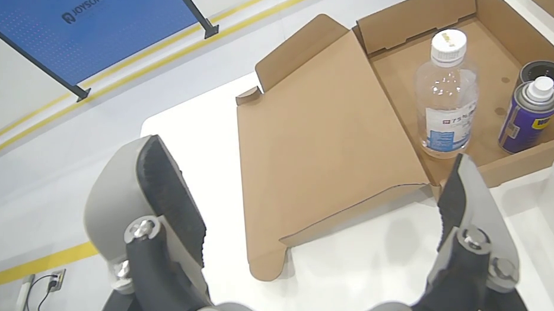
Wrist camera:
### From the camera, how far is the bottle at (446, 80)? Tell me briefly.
The bottle at (446, 80) sits 27.8 centimeters from the camera.

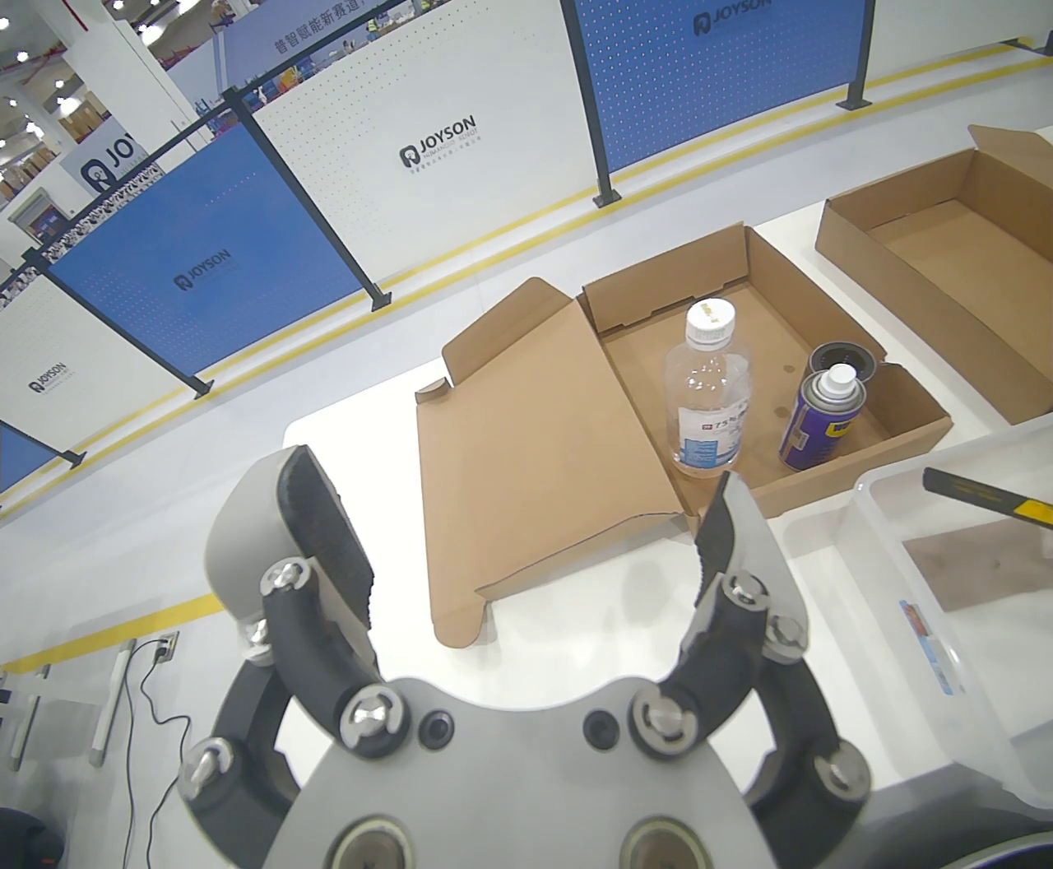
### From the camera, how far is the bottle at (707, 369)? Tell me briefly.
The bottle at (707, 369) sits 27.8 centimeters from the camera.

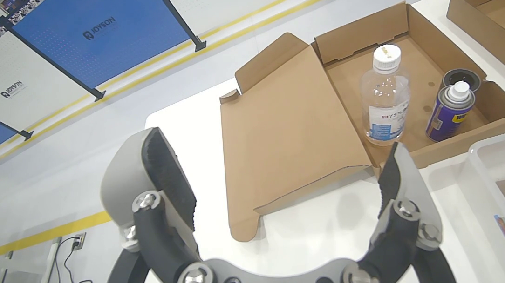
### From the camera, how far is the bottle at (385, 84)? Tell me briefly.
The bottle at (385, 84) sits 27.8 centimeters from the camera.

